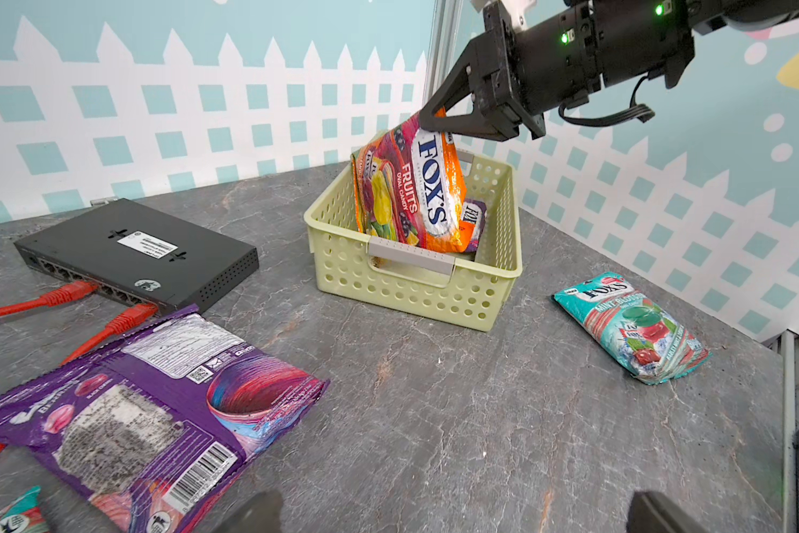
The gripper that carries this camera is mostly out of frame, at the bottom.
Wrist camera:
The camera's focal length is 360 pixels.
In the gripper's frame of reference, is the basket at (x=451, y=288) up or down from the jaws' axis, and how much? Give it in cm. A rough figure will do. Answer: The TCP, moving up or down in the gripper's own frame to center on the basket at (x=451, y=288), needs to go 5 centimeters down.
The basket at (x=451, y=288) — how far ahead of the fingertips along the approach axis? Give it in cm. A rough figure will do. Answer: Around 26 centimeters to go.
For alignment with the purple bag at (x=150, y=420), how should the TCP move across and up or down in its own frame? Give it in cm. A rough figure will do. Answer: Move the gripper 19 centimeters to the left and 7 centimeters down.
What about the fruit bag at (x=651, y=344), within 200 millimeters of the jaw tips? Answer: Nope.
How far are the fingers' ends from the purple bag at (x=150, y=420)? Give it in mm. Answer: 235 millimeters.
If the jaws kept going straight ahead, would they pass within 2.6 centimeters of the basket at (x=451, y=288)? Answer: Nope.
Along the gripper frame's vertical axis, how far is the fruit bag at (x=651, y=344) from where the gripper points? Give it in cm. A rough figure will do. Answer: The gripper's vertical error to the fruit bag at (x=651, y=344), expressed in its own frame, is 12 centimeters down.
